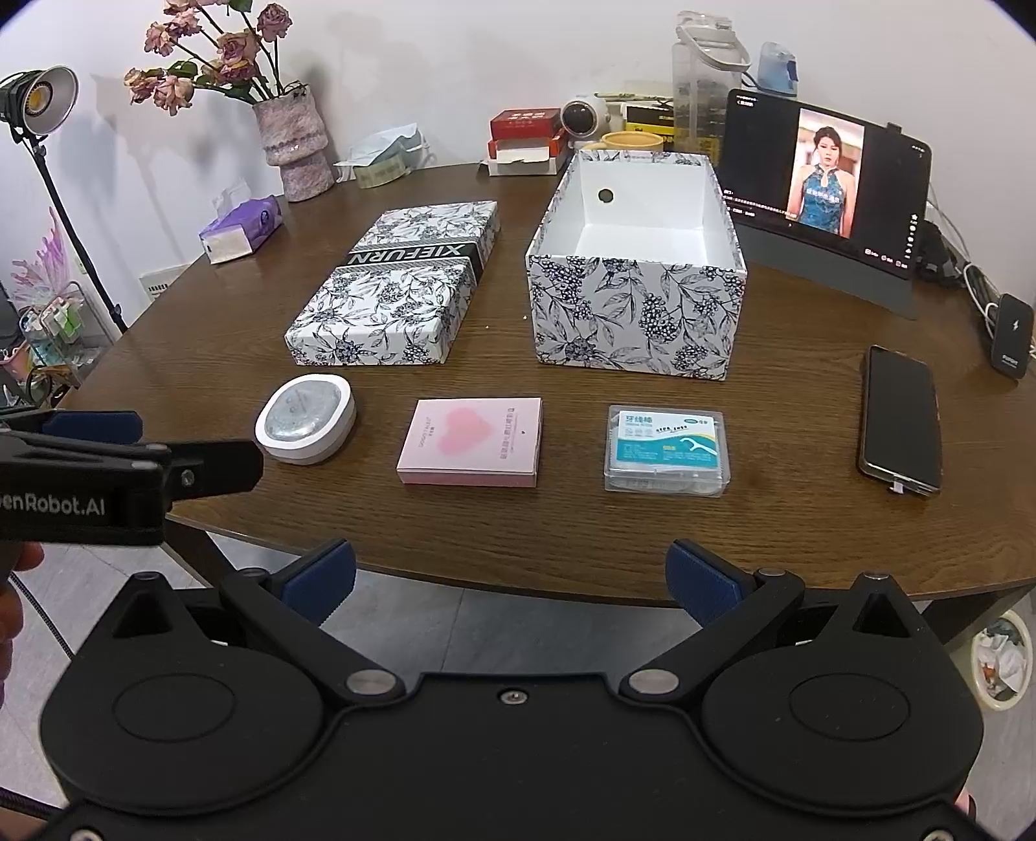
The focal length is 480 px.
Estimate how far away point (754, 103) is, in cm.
46.1
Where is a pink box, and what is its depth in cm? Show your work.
Location: (458, 442)
Opposite edges: (406, 440), (538, 442)
Size in the image = √((538 − 406)² + (442 − 440)²) = 132 px
Real size ≈ 9.3 cm
Distance = focal length × real size ÷ size in the image = 480 × 9.3 ÷ 132 = 33.8 cm
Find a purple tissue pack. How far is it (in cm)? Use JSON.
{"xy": [232, 237], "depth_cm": 65.1}
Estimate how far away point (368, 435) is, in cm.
36.8
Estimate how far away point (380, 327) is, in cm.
39.8
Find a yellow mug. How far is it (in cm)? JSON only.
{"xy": [641, 141], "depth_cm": 62.8}
